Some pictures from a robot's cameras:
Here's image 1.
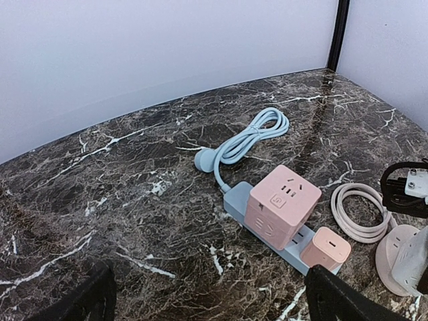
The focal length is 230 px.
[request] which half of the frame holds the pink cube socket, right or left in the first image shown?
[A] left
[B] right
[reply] B
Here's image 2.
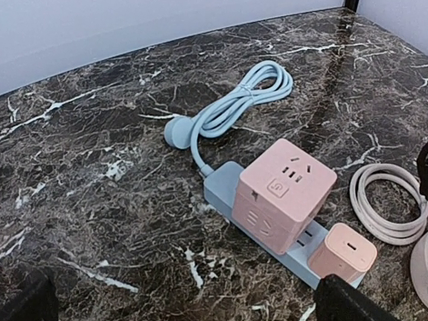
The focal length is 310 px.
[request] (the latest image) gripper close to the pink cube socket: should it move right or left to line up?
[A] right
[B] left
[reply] A
